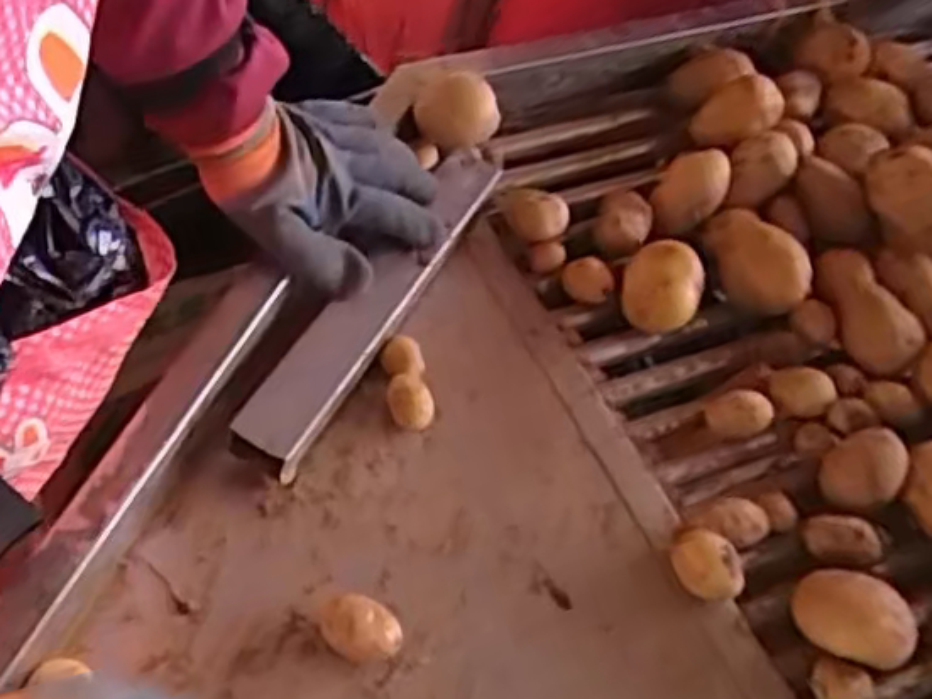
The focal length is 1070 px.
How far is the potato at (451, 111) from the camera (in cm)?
74.3
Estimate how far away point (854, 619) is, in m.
0.562
